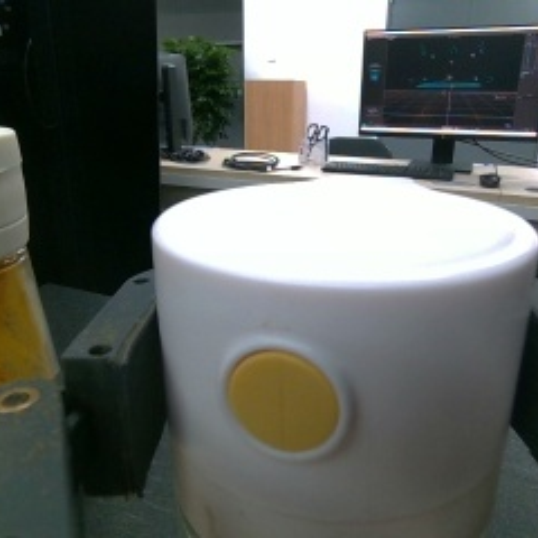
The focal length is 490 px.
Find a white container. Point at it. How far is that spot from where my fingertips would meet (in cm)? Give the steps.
Where the fingertips would meet: at (322, 297), depth: about 11.2 cm
White container: at (346, 283), depth: about 5.5 cm
Ahead = object depth - fingertip depth = 5.5 - 11.2 = -5.7 cm
Right of the fingertips: about -0.2 cm
Down from the fingertips: about -0.5 cm
Straight-line distance = sqrt(ahead^2 + right^2 + down^2) = sqrt((-5.7)^2 + (-0.2)^2 + (-0.5)^2) = 5.7 cm
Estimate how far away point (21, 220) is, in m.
0.17
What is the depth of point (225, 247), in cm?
6.5
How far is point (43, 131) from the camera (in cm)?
141.3
